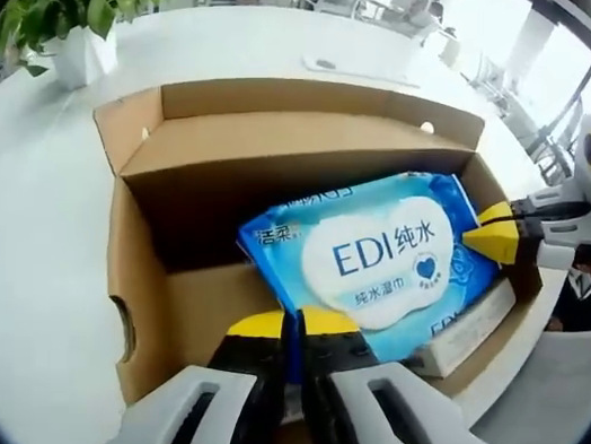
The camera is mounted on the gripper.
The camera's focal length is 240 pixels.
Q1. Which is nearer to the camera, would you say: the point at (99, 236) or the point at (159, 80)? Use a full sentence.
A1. In the comparison between the point at (99, 236) and the point at (159, 80), the closer to the camera is the point at (99, 236).

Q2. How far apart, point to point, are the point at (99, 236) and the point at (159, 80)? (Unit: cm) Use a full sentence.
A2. The actual distance between the point at (99, 236) and the point at (159, 80) is close to 26.5 cm.

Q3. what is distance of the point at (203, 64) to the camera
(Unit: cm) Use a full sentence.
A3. From the lens, the point at (203, 64) is about 31.6 cm away.

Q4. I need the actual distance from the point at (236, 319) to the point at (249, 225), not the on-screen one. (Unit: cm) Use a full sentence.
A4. Measured in 3D, the distance from the point at (236, 319) to the point at (249, 225) is 7.5 cm.

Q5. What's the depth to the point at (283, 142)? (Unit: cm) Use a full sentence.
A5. The point at (283, 142) lies at roughly 13.5 cm from the camera.

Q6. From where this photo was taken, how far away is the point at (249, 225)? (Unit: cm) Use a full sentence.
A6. Relative to the camera, the point at (249, 225) sits at a depth of 13.1 cm.

